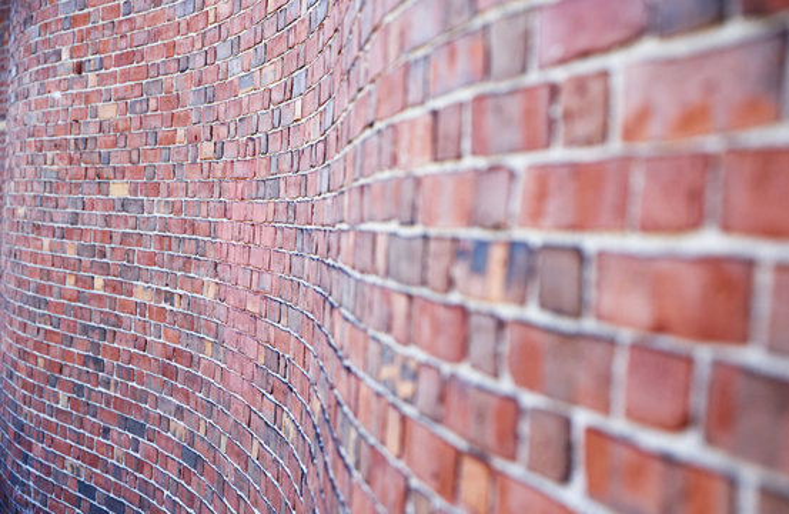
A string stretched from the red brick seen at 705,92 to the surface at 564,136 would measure 161 mm.
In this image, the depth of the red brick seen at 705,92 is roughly 918 mm.
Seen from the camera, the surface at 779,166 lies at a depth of 868 mm.
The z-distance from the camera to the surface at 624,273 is 985 mm.
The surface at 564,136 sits 1052 mm from the camera.
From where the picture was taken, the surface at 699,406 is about 919 mm away.
